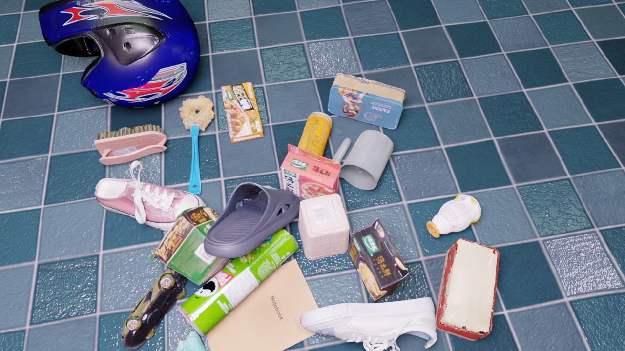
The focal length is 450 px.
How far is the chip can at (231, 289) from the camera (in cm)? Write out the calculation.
Edge pixels: (189, 323), (287, 232)
Physical size parallel to the image plane ≈ 24.6 cm
Size in the image = sqrt((287 - 189)^2 + (323 - 232)^2) = 134 px
Distance from the camera = focal length * physical size / size in the image = 450 * 24.6 / 134 = 82.6 cm
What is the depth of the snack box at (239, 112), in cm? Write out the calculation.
Edge pixels: (236, 84), (247, 140)
Physical size parallel to the image plane ≈ 13.4 cm
Size in the image = sqrt((247 - 236)^2 + (140 - 84)^2) = 57 px
Distance from the camera = focal length * physical size / size in the image = 450 * 13.4 / 57 = 105.8 cm
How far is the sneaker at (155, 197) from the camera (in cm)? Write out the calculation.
Edge pixels: (95, 190), (204, 203)
Physical size parallel to the image plane ≈ 22.1 cm
Size in the image = sqrt((204 - 95)^2 + (203 - 190)^2) = 110 px
Distance from the camera = focal length * physical size / size in the image = 450 * 22.1 / 110 = 90.4 cm
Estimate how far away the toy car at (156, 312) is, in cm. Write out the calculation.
Edge pixels: (181, 274), (124, 346)
Physical size parallel to the image plane ≈ 16.6 cm
Size in the image = sqrt((181 - 124)^2 + (346 - 274)^2) = 92 px
Distance from the camera = focal length * physical size / size in the image = 450 * 16.6 / 92 = 81.2 cm
